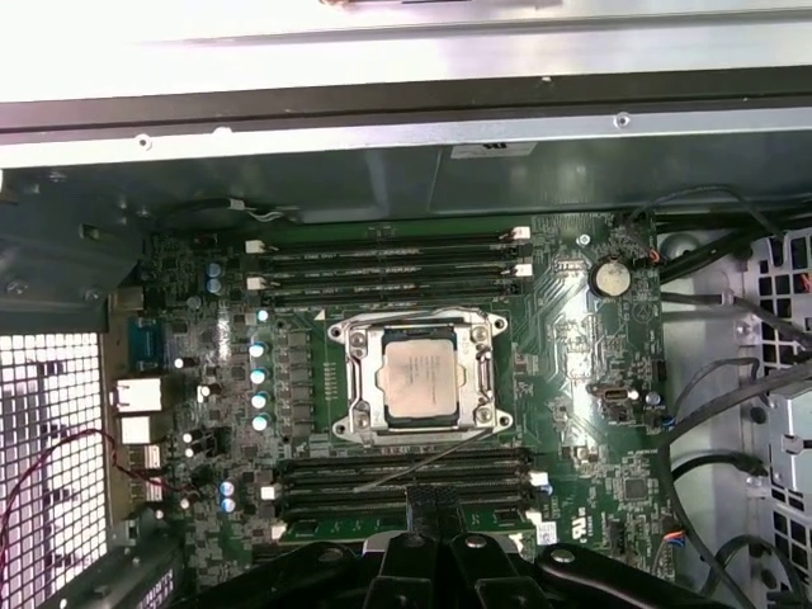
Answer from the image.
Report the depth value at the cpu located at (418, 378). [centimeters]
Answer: 28.3 cm from the camera.
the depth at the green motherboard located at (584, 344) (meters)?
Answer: It's 0.292 m away.
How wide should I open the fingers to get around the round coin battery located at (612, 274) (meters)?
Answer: I'd put it at 0.024 m.
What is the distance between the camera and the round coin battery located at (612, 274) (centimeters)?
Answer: I'd say 28.7 cm.
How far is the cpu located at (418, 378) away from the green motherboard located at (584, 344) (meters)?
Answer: That's roughly 0.099 m.
